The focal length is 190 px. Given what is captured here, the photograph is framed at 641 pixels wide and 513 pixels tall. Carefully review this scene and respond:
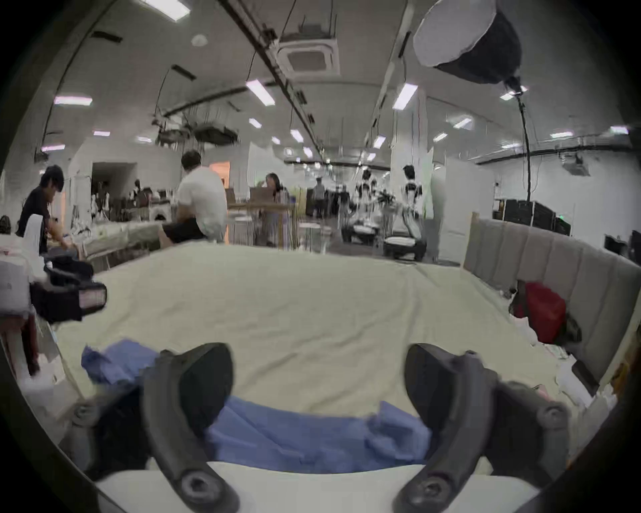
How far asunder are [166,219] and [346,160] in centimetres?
739.8

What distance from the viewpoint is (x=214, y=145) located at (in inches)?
241.78

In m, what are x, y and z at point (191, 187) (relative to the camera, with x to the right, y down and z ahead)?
(-1.136, -0.605, 1.350)

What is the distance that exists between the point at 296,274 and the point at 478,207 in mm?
3250

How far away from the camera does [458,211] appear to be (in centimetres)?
251.4

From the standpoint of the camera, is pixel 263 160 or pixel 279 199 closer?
pixel 279 199

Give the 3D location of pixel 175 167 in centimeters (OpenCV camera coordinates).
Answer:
(-576.0, -352.8, 556.5)

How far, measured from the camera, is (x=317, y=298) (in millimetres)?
615

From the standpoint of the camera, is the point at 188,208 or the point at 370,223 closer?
the point at 188,208

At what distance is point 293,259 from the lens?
3.293 ft

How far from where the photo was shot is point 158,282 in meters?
0.58

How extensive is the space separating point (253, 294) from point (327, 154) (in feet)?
28.16

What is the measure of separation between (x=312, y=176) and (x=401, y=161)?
400.0 cm

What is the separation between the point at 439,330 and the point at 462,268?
0.85m

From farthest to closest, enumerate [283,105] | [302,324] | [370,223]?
1. [283,105]
2. [370,223]
3. [302,324]

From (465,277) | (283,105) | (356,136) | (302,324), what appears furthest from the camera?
(356,136)

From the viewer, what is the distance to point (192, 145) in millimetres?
5577

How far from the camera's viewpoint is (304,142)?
7.45 m

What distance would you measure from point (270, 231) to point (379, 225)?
247.1cm

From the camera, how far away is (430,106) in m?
4.45

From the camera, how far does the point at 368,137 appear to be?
22.496 feet

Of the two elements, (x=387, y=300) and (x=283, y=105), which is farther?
(x=283, y=105)

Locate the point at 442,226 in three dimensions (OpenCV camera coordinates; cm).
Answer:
(198.0, -49.1, 267.0)
